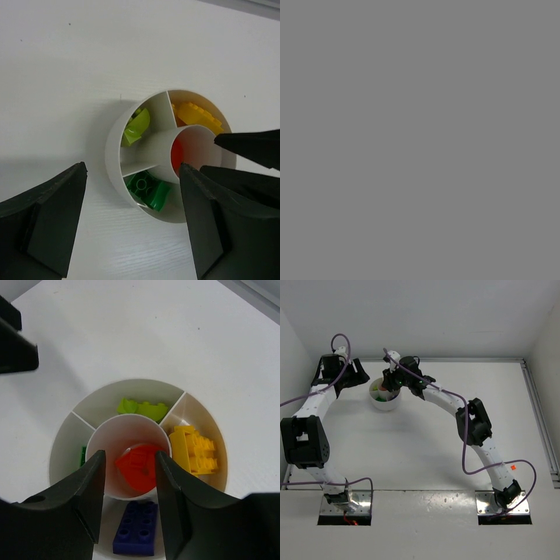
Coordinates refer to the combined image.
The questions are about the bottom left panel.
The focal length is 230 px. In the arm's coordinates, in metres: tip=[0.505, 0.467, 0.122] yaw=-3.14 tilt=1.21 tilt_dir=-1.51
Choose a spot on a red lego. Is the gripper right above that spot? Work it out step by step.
Red lego: at (139, 467)
Spot straight below the gripper: (139, 467)
Gap right in the picture ≈ 0.000 m
Gap up in the picture ≈ 0.000 m
Picture right, in the arm's axes = (cos(yaw), sin(yaw)) = (cos(-3.14), sin(-3.14)) = (-1.000, -0.002)
Picture up, in the arm's axes = (-sin(yaw), cos(yaw)) = (0.002, -1.000)
Move = gap right · picture right + gap up · picture up = 0.000 · (-1.000, -0.002) + 0.000 · (0.002, -1.000) = (0.000, 0.000) m
New position = tip + move = (0.505, 0.467) + (0.000, 0.000) = (0.505, 0.467) m
Length of the move = √(0.000² + 0.000²) = 0.000 m
Lined up (within 0.02 m)? 0.000 < 0.02, so yes
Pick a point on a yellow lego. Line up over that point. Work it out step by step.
Yellow lego: at (194, 449)
Spot straight below the gripper: (139, 467)
Gap right in the picture ≈ 0.043 m
Gap up in the picture ≈ 0.007 m
Picture right, in the arm's axes = (cos(yaw), sin(yaw)) = (cos(-3.14), sin(-3.14)) = (-1.000, -0.002)
Picture up, in the arm's axes = (-sin(yaw), cos(yaw)) = (0.002, -1.000)
Move = gap right · picture right + gap up · picture up = 0.043 · (-1.000, -0.002) + 0.007 · (0.002, -1.000) = (-0.043, -0.007) m
New position = tip + move = (0.505, 0.467) + (-0.043, -0.007) = (0.462, 0.460) m
Length of the move = √((-0.043)² + (-0.007)²) = 0.044 m
Already lined up (within 0.02 m)? 0.044 ≥ 0.02, so no
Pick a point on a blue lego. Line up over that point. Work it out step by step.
Blue lego: at (136, 527)
Spot straight below the gripper: (139, 467)
Gap right in the picture ≈ -0.004 m
Gap up in the picture ≈ -0.047 m
Picture right, in the arm's axes = (cos(yaw), sin(yaw)) = (cos(-3.14), sin(-3.14)) = (-1.000, -0.002)
Picture up, in the arm's axes = (-sin(yaw), cos(yaw)) = (0.002, -1.000)
Move = gap right · picture right + gap up · picture up = -0.004 · (-1.000, -0.002) + (-0.047) · (0.002, -1.000) = (0.004, 0.047) m
New position = tip + move = (0.505, 0.467) + (0.004, 0.047) = (0.509, 0.514) m
Length of the move = √(0.004² + 0.047²) = 0.047 m
Already lined up (within 0.02 m)? 0.047 ≥ 0.02, so no
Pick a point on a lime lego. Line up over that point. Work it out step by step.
Lime lego: at (142, 407)
Spot straight below the gripper: (139, 467)
Gap right in the picture ≈ 0.001 m
Gap up in the picture ≈ 0.065 m
Picture right, in the arm's axes = (cos(yaw), sin(yaw)) = (cos(-3.14), sin(-3.14)) = (-1.000, -0.002)
Picture up, in the arm's axes = (-sin(yaw), cos(yaw)) = (0.002, -1.000)
Move = gap right · picture right + gap up · picture up = 0.001 · (-1.000, -0.002) + 0.065 · (0.002, -1.000) = (-0.001, -0.065) m
New position = tip + move = (0.505, 0.467) + (-0.001, -0.065) = (0.504, 0.402) m
Length of the move = √((-0.001)² + (-0.065)²) = 0.065 m
Already lined up (within 0.02 m)? 0.065 ≥ 0.02, so no
